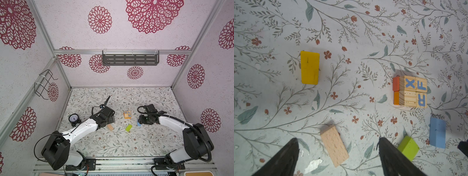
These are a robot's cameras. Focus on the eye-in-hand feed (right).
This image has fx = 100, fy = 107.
(1) Still short of the tan block at pixel (x=334, y=145) after the jaws advance 8.1 cm straight ahead?
Solution: no
(2) What planar nudge makes the fingers point straight at the tan block at pixel (x=334, y=145)? A rough figure will do. Use a full sentence.
Solution: Lining up the fingers on the tan block at pixel (x=334, y=145) means moving them 1 cm left and 8 cm down.
